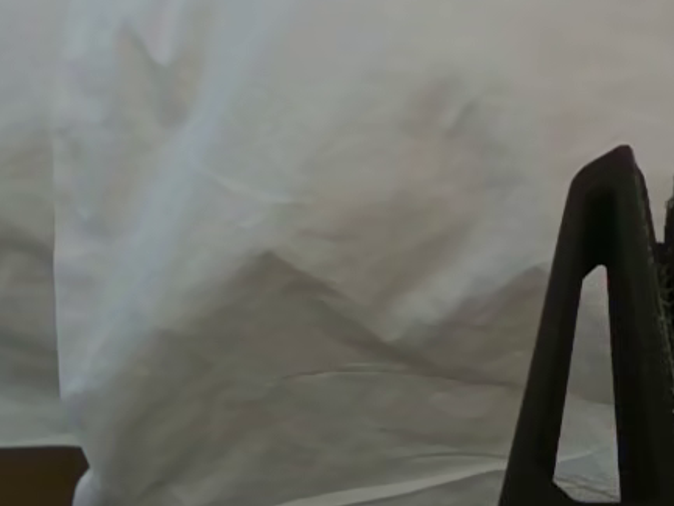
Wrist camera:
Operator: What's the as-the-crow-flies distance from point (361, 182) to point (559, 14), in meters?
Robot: 0.097
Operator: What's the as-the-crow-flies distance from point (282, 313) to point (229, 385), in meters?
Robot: 0.046
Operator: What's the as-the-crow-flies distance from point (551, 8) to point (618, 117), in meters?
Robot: 0.049
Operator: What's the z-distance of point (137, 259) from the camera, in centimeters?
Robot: 44.0
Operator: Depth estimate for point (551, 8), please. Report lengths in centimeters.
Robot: 36.9
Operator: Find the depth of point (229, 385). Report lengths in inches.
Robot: 17.4
